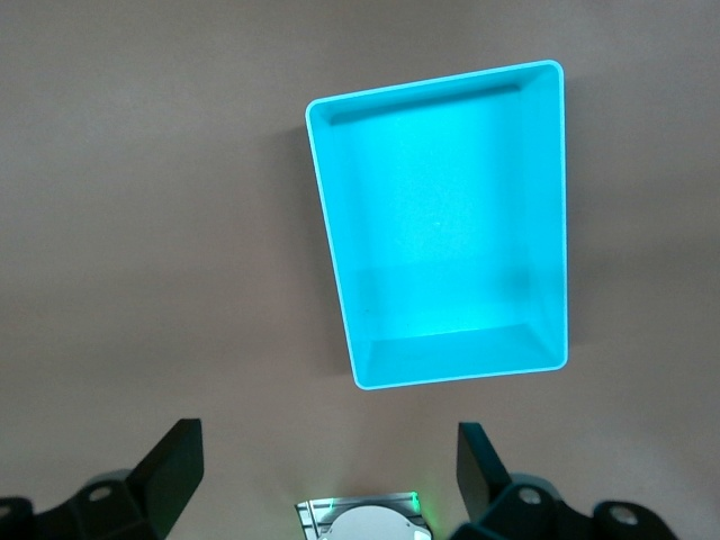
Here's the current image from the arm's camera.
[request] need distance pixel (648, 173) to pixel (577, 402)
[centimeters]
[reply] They're about 32 cm apart.
[request] Which is closer to where the photo was taken from, pixel (464, 101) or pixel (114, 486)?
[reply] pixel (114, 486)
[request] Assess if pixel (577, 402) is at a larger distance from the camera than pixel (648, 173).
[reply] yes
[request] pixel (470, 147) further from lens than pixel (45, 365)
[reply] no
[request] What distance separates pixel (470, 147) from pixel (173, 275) (centimeters)?
[reply] About 41 cm, straight-line.
[request] Give me the range from the camera to pixel (173, 275). [centimeters]
[reply] 58 cm, roughly.
